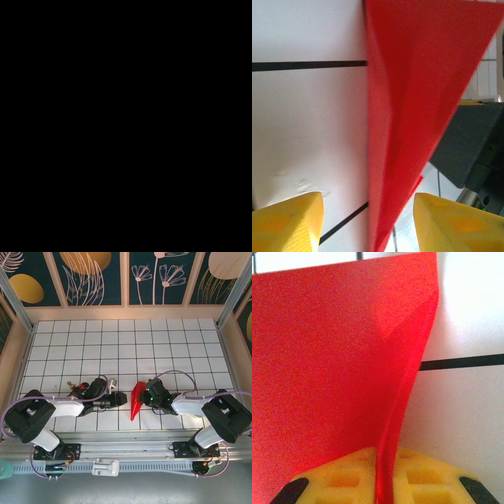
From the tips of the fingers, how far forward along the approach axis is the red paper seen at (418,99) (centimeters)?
4.9
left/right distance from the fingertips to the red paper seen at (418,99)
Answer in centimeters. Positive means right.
+3.0
